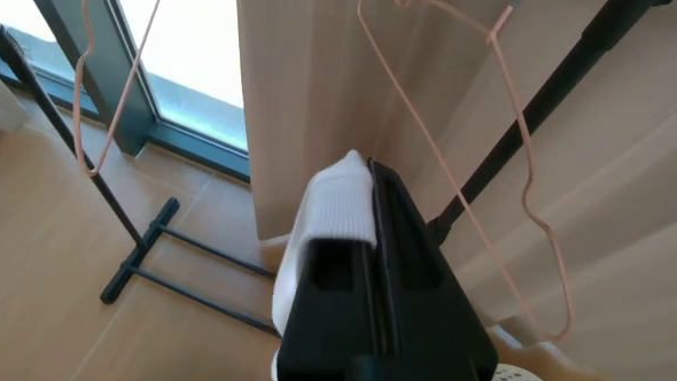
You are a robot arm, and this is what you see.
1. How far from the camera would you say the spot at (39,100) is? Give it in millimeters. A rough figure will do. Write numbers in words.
six hundred ninety-eight millimetres
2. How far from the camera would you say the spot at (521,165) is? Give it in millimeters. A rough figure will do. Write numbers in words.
six hundred sixty-five millimetres
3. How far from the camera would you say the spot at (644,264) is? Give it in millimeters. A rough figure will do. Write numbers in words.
seven hundred two millimetres
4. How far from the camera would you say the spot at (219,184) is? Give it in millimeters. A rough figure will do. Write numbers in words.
one thousand four hundred eighty-two millimetres
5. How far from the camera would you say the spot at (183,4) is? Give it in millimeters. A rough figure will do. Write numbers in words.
one thousand three millimetres
